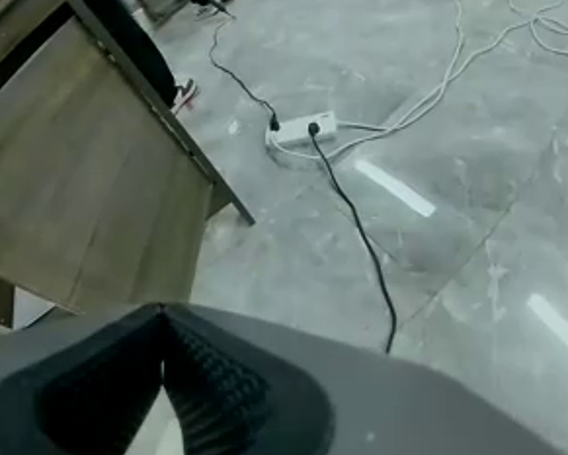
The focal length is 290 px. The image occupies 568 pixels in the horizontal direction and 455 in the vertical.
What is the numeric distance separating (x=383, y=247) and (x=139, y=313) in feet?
2.24

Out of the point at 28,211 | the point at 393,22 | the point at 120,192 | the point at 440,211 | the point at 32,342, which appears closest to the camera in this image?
the point at 32,342

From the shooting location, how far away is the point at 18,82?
8.71 inches

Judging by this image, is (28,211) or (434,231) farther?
(434,231)

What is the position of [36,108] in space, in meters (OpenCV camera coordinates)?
(-0.290, -0.137, 0.248)

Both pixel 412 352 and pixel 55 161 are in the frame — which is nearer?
pixel 55 161

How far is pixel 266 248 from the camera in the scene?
31.57 inches

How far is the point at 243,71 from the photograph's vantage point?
126.0 cm

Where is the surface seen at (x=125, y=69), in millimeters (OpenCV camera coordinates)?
(-246, -259, 387)

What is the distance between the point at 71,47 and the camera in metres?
0.29

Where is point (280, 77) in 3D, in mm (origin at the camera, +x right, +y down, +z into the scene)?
(14, -607, 1142)

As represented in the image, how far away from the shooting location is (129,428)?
0.09 m

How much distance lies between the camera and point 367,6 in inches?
46.52

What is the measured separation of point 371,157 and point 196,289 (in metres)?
0.60

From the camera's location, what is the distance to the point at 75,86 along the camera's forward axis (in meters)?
0.30

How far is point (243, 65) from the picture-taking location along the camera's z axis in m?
1.28

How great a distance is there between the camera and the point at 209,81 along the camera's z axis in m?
1.32

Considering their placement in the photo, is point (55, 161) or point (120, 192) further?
point (120, 192)

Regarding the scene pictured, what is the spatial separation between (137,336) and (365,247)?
0.68m

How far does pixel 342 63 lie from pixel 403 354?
3.144ft

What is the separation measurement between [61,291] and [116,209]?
5.81 inches

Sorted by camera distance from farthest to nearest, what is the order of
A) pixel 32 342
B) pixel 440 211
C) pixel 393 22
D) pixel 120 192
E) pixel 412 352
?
pixel 393 22, pixel 440 211, pixel 412 352, pixel 120 192, pixel 32 342

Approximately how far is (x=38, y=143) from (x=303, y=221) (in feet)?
2.14
